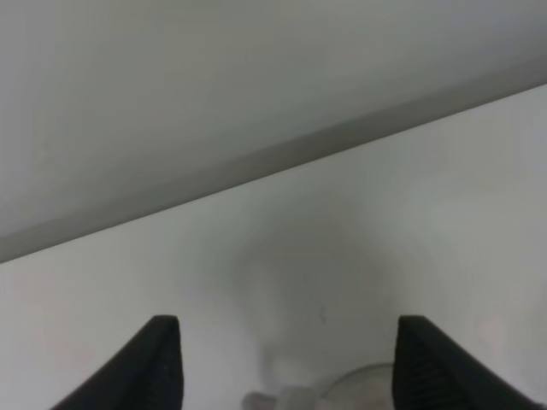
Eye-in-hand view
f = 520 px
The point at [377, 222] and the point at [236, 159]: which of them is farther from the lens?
point at [236, 159]
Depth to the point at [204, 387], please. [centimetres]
32.3
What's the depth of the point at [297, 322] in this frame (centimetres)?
33.2
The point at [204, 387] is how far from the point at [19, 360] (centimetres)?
13.3
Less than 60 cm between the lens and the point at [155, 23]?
yes
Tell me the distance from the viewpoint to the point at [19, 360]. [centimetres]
35.5
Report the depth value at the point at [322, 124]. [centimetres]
45.8
